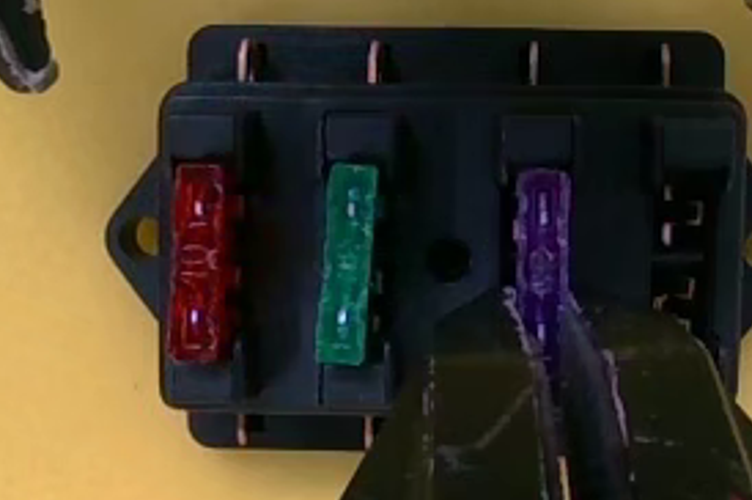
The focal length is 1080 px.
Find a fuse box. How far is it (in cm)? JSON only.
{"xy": [454, 232], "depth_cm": 12.4}
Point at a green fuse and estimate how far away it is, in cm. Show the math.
Pixel: (352, 262)
Edges: (339, 365), (355, 165)
Apparent span = sqrt((355 - 339)^2 + (365 - 165)^2) = 201 px
Physical span ≈ 2.2 cm
Depth = focal length * physical span / apparent span = 1080 * 2.2 / 201 = 11.8 cm
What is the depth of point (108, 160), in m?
0.141
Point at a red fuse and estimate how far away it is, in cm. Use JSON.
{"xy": [201, 262], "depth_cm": 11.9}
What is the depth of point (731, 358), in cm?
12.3
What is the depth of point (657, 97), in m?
0.121
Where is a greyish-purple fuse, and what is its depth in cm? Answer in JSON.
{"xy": [542, 240], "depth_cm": 11.3}
